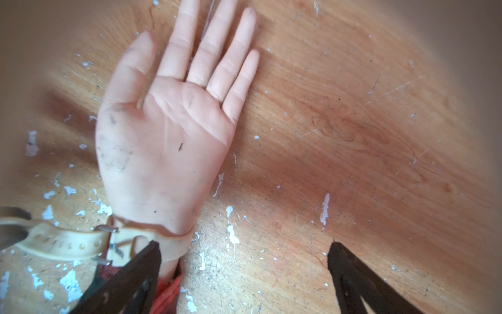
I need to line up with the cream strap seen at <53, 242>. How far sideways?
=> 9.9 cm to the left or so.
